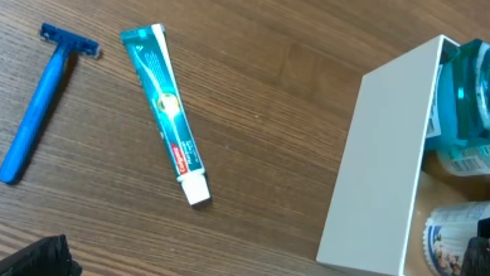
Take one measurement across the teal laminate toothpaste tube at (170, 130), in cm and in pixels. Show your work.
Real span ≈ 14.2 cm
Edge pixels: (140, 28), (192, 205)
Span in the image = √((192 − 140)² + (205 − 28)²) = 184 px
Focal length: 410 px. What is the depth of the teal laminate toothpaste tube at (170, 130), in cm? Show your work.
Distance from the camera = focal length × real span / span in the image = 410 × 14.2 / 184 = 31.6 cm
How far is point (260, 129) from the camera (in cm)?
34.9
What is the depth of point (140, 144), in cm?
30.7
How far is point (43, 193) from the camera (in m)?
0.274
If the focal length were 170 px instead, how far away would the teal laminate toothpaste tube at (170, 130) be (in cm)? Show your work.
Distance from the camera = focal length × real span / span in the image = 170 × 14.2 / 184 = 13.1 cm
